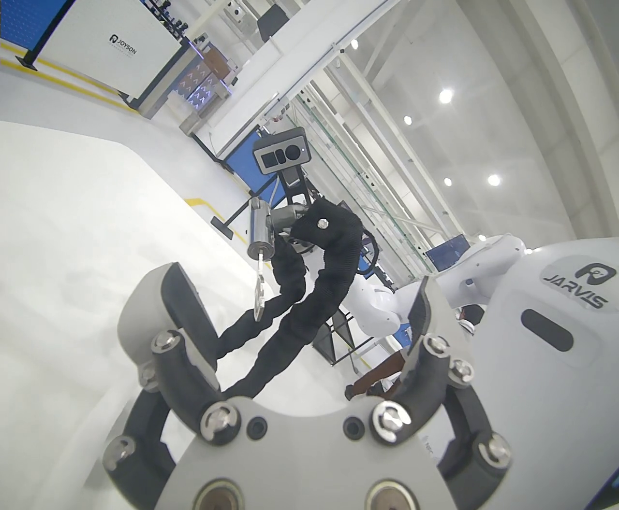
Tell me the distance between the camera and the spot at pixel (x=228, y=133). Measure in metres. -> ~4.02 m
Where along the depth axis is the spot at pixel (x=497, y=343), counting from the camera, in metres? -> ~0.30 m
Which is closest to the camera between the spot at pixel (x=341, y=176) and the spot at pixel (x=120, y=26)? -> the spot at pixel (x=120, y=26)
The spot at pixel (x=366, y=18) and the spot at pixel (x=330, y=103): which one is nearer to the camera? -> the spot at pixel (x=366, y=18)
